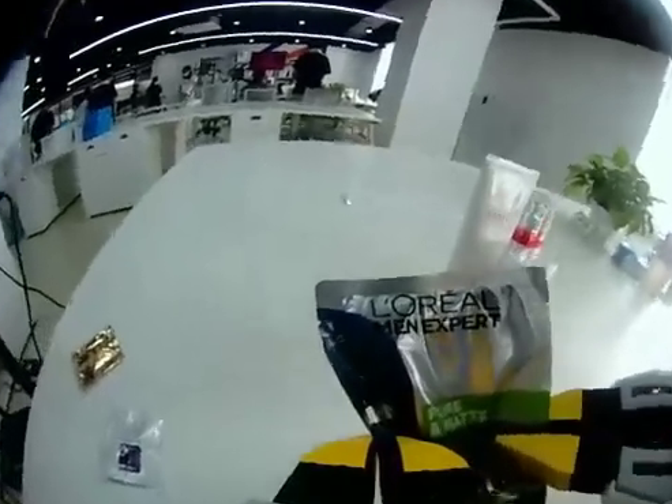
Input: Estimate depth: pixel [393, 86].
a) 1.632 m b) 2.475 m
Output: b) 2.475 m
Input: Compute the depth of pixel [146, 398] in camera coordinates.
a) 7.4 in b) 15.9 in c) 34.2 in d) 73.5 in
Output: a) 7.4 in
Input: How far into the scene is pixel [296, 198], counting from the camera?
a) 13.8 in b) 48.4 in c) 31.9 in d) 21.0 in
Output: d) 21.0 in
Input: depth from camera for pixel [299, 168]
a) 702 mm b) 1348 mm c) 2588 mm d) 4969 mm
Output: a) 702 mm
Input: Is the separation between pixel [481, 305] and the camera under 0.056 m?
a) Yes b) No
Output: b) No
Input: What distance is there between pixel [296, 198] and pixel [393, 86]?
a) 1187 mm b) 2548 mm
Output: b) 2548 mm
